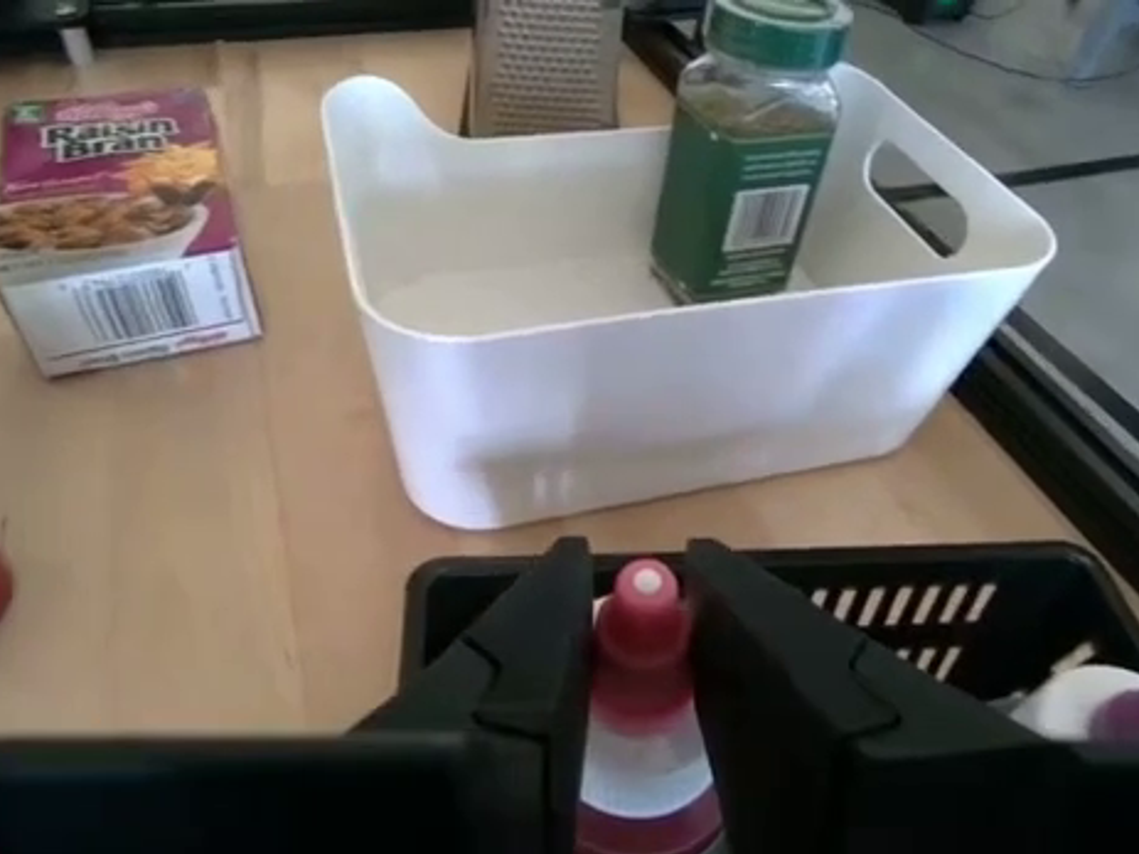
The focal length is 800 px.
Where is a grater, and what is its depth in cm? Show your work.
Location: (549, 40)
Edge pixels: (473, 68), (616, 68)
Apparent size = 616 - 473 = 143 px
Real size ≈ 6.2 cm
Depth = focal length · real size / apparent size = 800 · 6.2 / 143 = 34.7 cm
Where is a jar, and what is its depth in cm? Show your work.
Location: (756, 119)
Edge pixels: (672, 137), (825, 162)
Apparent size = √((825 - 672)² + (162 - 137)²) = 155 px
Real size ≈ 5.2 cm
Depth = focal length · real size / apparent size = 800 · 5.2 / 155 = 26.8 cm
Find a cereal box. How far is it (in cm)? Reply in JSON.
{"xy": [121, 284], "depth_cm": 25.2}
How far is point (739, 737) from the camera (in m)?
0.083
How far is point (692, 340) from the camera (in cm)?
19.5
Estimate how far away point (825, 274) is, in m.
0.327
